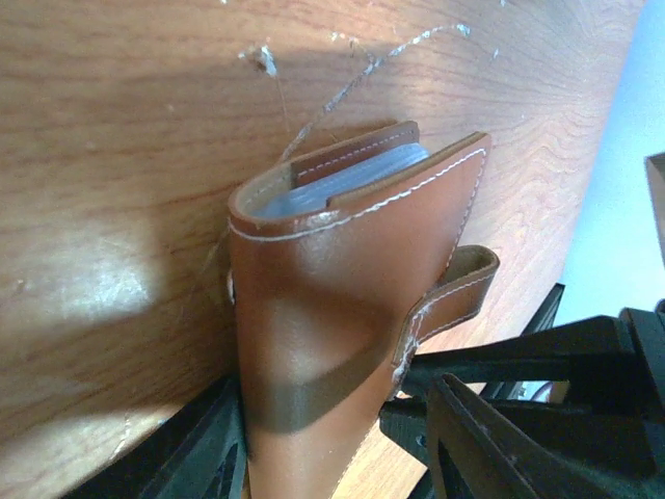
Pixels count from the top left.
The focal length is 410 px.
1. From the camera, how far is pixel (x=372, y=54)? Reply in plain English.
10.2 cm or so.
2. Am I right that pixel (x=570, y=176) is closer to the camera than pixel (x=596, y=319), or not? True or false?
false
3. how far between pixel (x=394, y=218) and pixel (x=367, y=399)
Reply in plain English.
It comes to 5.7 cm.
